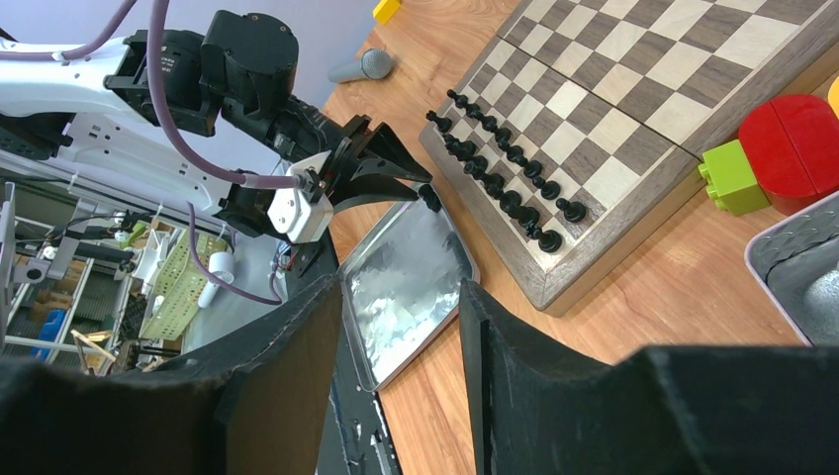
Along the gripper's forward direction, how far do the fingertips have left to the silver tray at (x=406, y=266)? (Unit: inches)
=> 7.7
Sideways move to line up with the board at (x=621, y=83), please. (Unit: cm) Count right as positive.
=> 16.2
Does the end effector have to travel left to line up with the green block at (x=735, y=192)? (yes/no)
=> no
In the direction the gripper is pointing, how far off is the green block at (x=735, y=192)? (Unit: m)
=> 0.087
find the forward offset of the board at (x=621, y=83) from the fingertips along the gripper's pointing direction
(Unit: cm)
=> 21.3
